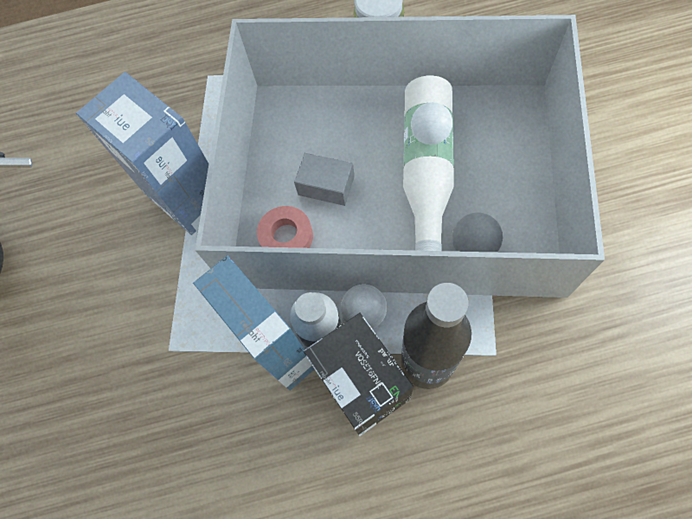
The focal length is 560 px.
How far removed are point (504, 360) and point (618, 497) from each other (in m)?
0.17

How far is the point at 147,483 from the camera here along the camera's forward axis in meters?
0.61

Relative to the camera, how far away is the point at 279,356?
0.51m

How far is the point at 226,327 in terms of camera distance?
2.170 feet

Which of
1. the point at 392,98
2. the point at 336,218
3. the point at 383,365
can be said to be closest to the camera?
the point at 383,365

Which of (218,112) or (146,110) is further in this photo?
(218,112)

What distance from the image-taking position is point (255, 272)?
62.0cm

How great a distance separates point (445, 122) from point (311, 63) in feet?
0.71

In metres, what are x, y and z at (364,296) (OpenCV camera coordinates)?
(0.020, 0.040, 0.610)

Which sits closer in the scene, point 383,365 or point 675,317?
point 383,365

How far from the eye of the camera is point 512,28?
659mm

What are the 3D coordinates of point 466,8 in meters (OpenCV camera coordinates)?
(0.175, -0.364, 0.813)

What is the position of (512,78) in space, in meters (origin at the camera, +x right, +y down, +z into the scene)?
(0.219, -0.238, 0.739)

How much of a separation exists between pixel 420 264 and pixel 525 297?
0.525 ft

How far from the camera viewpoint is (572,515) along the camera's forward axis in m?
0.57

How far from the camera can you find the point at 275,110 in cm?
76.5

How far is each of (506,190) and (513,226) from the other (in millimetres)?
49

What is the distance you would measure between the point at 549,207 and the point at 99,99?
521 mm

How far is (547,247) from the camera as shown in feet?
2.19

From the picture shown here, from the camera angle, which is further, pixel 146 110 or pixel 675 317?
pixel 675 317

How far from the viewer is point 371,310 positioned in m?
0.61

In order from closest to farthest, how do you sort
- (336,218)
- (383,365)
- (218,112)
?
(383,365)
(218,112)
(336,218)

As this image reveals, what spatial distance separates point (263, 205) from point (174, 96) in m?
0.23
